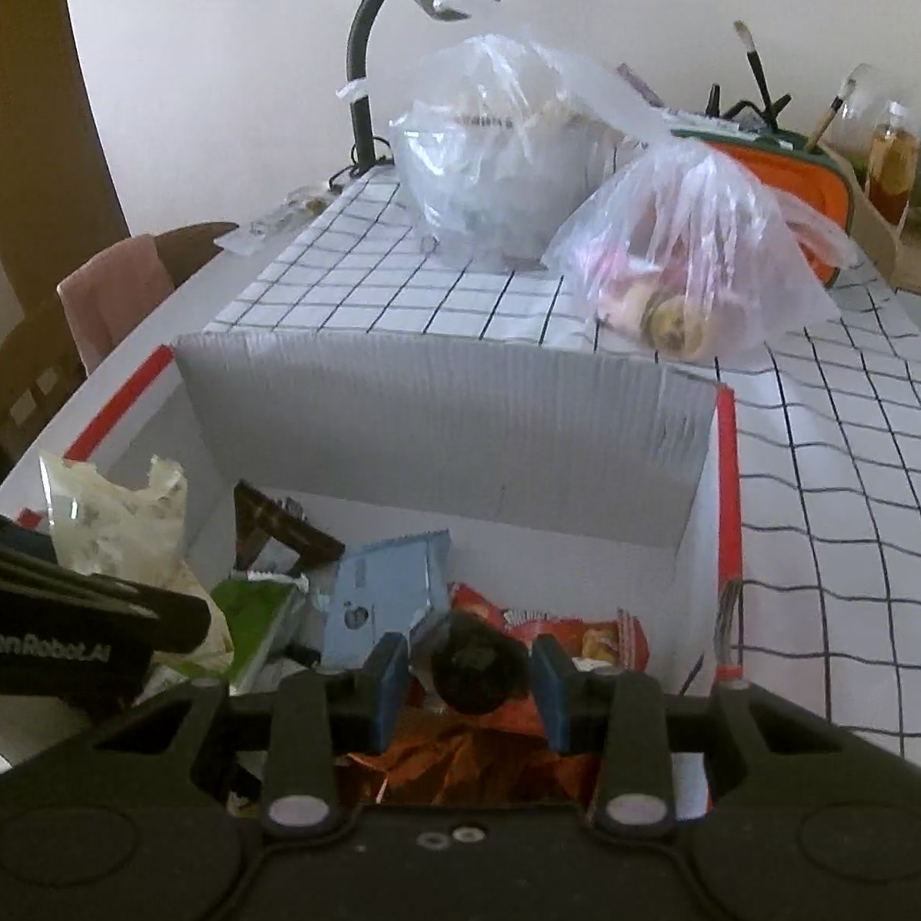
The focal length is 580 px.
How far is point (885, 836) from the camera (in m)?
0.043
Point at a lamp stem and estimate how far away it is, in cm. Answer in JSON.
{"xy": [359, 89], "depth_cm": 43.1}
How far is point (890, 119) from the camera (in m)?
0.418
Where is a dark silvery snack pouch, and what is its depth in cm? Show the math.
Location: (474, 669)
Endpoints: (414, 631), (520, 697)
Size in the image = √((520 − 414)² + (697 − 631)²) = 125 px
Real size ≈ 3.0 cm
Distance = focal length × real size / size in the image = 580 × 3.0 / 125 = 13.9 cm
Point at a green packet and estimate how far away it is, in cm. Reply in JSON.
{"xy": [255, 616], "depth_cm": 23.7}
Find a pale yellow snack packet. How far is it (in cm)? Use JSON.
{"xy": [113, 518], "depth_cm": 14.5}
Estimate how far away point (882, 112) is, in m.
0.432
